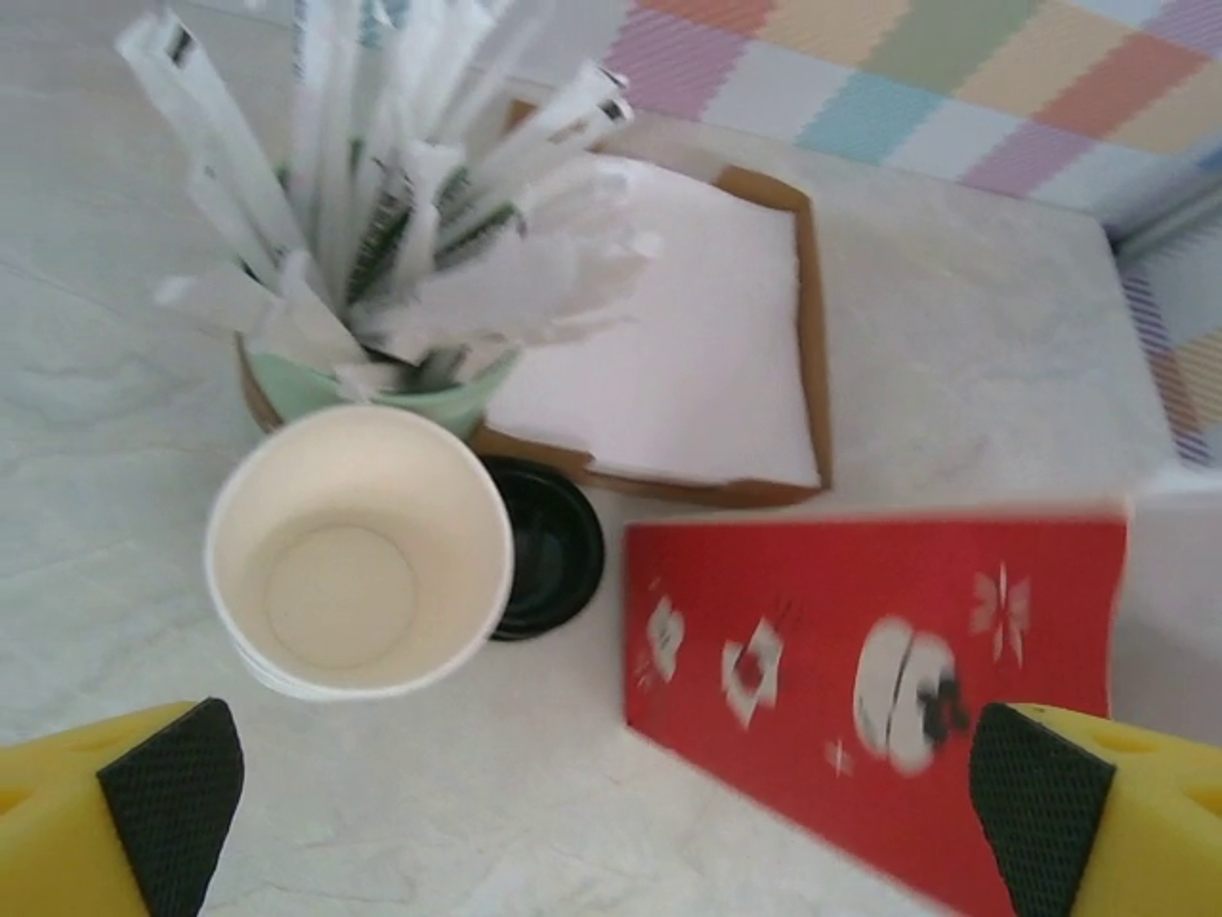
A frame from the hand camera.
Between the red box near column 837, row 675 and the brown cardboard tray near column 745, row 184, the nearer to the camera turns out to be the red box.
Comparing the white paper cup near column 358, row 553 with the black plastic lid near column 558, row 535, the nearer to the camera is the white paper cup.
